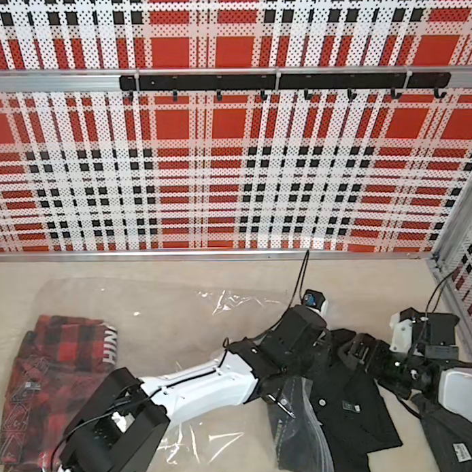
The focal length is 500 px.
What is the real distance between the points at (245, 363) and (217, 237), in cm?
63.6
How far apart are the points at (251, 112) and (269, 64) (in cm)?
10.2
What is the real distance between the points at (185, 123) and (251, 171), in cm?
19.4
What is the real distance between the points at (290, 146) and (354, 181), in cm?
19.0
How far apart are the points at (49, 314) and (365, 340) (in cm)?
66.0
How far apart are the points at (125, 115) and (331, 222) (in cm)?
56.7
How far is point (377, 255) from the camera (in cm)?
127.4
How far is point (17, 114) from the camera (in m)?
0.987
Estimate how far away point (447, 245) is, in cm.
122.6
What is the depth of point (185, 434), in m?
0.888
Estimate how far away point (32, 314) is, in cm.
111.9
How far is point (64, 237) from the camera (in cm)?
126.1
